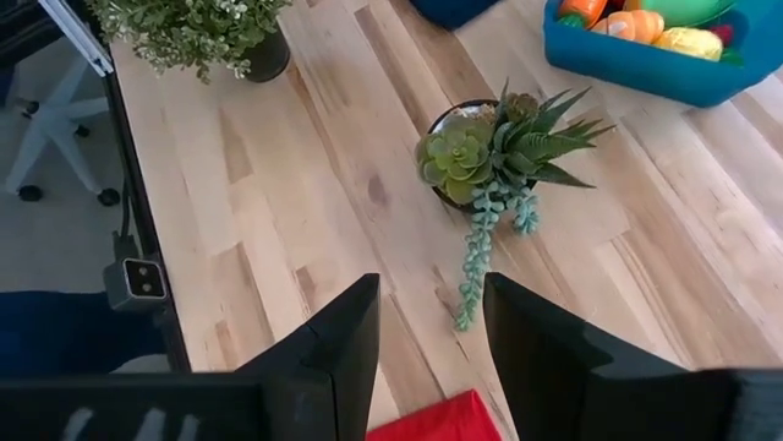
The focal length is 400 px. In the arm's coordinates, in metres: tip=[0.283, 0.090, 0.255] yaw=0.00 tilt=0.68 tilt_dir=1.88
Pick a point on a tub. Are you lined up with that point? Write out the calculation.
Tub: at (636, 71)
Spot straight below the gripper: (482, 322)
Offset right in the image ≈ 0.152 m
Offset up in the image ≈ 0.220 m
Image right, in the arm's axes = (cos(yaw), sin(yaw)) = (cos(0.00), sin(0.00)) = (1.000, 0.000)
Image up, in the arm's axes = (-sin(yaw), cos(yaw)) = (0.000, 1.000)
Move = offset right × image right + offset up × image up = 0.152 × (1.000, 0.000) + 0.220 × (0.000, 1.000) = (0.152, 0.220) m
Goal = tip + move = (0.283, 0.090) + (0.152, 0.220) = (0.435, 0.310) m
Length of the move = √(0.152² + 0.220²) = 0.267 m
Lined up (within 0.02 m)? 0.267 ≥ 0.02, so no
